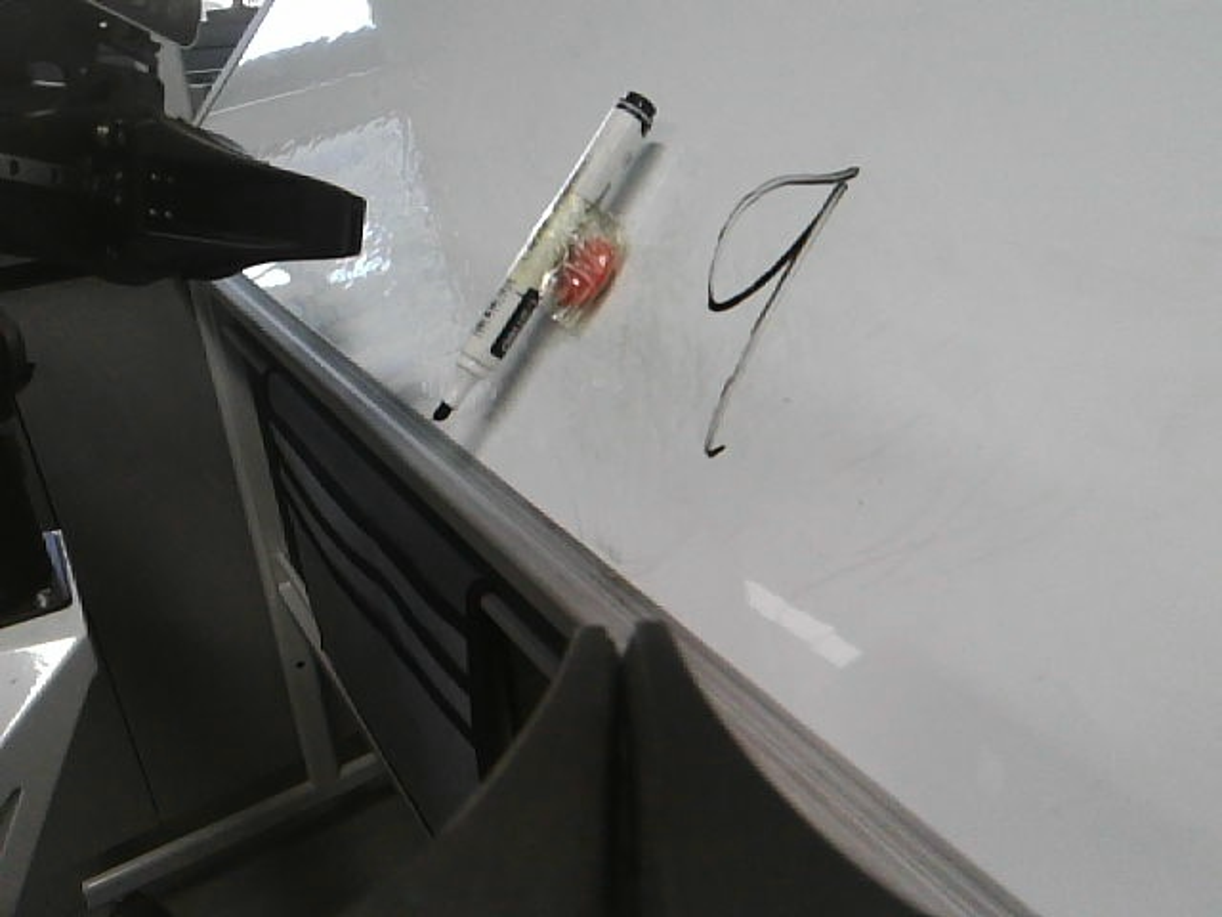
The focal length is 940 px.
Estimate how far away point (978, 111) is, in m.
0.255
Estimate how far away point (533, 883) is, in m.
0.063
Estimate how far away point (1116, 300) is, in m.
0.209
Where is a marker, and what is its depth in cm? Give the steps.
Position in the image: (608, 157)
Edge pixels: (440, 418), (647, 97)
Span in pixels = sqrt((647 - 440)**2 + (418 - 97)**2) = 382 px
Actual span ~ 14.1 cm
Distance from the camera = focal length * actual span / span in pixels = 940 * 14.1 / 382 = 34.7 cm
